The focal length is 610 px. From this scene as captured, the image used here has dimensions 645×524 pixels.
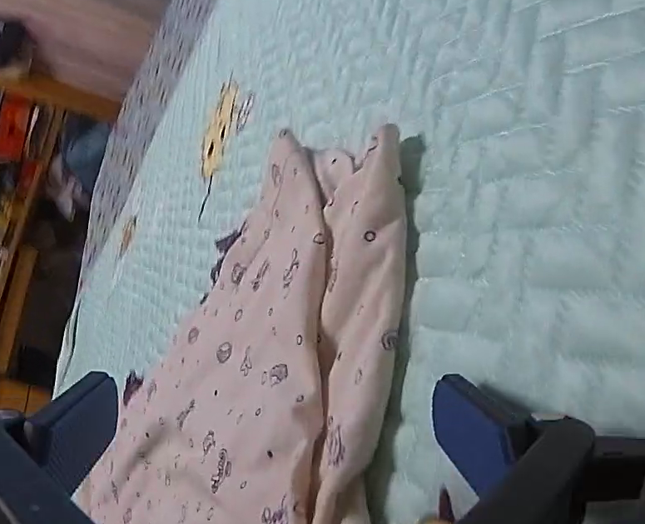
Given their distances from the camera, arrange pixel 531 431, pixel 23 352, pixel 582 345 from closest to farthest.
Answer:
1. pixel 531 431
2. pixel 582 345
3. pixel 23 352

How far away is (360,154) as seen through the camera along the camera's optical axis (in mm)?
279

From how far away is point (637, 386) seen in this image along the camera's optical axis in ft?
0.405

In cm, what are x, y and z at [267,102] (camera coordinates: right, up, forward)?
(-3.9, 11.5, 44.1)

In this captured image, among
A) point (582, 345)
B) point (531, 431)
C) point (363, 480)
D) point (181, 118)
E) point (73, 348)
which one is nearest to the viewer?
point (531, 431)

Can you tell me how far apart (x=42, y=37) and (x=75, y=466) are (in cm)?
271.6

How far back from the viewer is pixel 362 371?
0.202 meters

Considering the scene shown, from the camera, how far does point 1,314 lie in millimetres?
2012

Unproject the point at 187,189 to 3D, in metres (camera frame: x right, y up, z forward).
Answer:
(-0.132, 0.071, 0.599)

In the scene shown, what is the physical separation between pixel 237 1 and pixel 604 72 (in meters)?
0.609

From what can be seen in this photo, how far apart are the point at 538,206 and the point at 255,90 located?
0.358 meters

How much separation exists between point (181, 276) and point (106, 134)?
7.210 feet

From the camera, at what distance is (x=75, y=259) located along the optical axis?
2600 mm

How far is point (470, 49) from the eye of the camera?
220 millimetres

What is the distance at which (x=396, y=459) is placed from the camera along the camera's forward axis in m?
0.192

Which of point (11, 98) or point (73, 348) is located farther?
point (11, 98)

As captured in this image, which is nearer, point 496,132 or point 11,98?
point 496,132

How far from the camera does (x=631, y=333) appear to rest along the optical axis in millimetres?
129

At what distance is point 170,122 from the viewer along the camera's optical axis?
844 millimetres

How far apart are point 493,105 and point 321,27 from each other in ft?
0.703

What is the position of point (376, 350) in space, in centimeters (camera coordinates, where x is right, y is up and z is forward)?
(1.8, -2.9, 20.1)

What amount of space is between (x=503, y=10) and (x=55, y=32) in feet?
8.563

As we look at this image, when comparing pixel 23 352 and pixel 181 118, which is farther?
pixel 23 352
